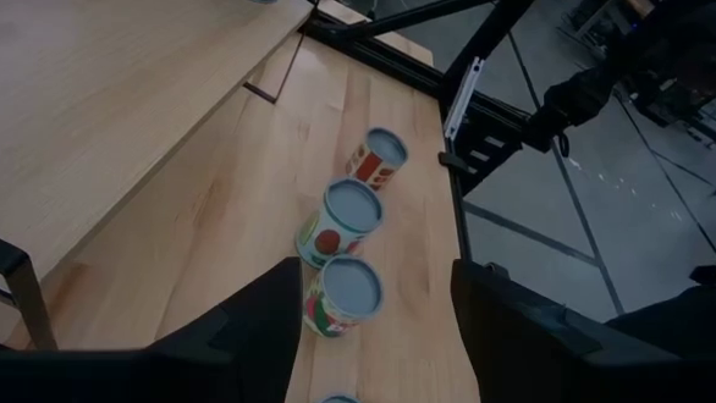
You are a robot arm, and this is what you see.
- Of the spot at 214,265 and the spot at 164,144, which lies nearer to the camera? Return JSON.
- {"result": "spot at 164,144"}
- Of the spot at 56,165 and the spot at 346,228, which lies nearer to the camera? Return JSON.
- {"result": "spot at 56,165"}
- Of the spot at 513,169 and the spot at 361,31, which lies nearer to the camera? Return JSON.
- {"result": "spot at 361,31"}
